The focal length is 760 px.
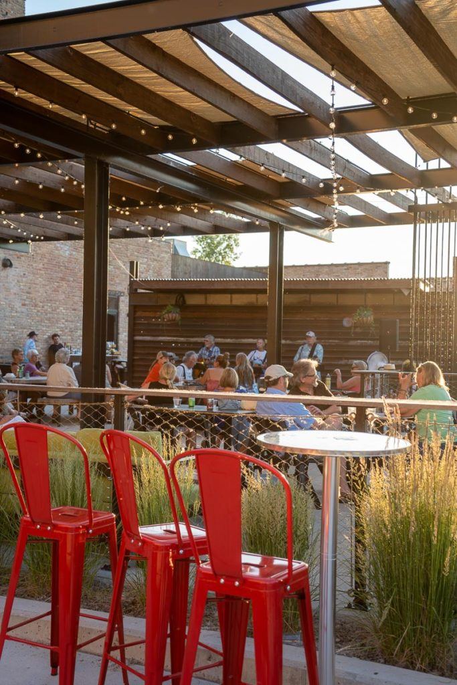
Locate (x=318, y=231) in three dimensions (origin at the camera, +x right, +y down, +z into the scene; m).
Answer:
(1.48, -1.83, 12.55)

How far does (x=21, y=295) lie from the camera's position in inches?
773

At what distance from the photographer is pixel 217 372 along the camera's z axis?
9.63 metres

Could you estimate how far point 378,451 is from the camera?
2430 millimetres

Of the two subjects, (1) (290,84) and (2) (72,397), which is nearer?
(1) (290,84)

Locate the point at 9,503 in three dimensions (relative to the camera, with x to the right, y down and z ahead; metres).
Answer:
(-1.23, 0.90, 4.26)

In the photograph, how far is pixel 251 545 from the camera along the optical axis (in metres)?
3.47

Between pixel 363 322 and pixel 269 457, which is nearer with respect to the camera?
pixel 269 457

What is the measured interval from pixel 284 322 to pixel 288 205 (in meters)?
6.21

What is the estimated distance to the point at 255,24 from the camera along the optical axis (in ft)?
17.2

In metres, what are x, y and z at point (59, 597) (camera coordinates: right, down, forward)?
(-0.62, 0.95, 2.81)

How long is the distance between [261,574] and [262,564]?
0.11 m

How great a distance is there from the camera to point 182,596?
2787mm

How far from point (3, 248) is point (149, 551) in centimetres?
1618

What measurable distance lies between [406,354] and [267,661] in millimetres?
14052

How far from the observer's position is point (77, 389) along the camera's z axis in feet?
14.9

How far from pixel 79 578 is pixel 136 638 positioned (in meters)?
0.63

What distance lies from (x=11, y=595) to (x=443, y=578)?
1.68 m

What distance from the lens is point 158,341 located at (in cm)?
1800

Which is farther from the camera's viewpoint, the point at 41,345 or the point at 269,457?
the point at 41,345

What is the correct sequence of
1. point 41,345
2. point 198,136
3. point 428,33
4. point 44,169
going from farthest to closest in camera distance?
point 41,345 → point 44,169 → point 198,136 → point 428,33

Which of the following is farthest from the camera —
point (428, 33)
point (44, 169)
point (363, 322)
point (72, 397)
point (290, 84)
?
point (363, 322)

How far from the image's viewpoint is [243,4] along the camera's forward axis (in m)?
4.29
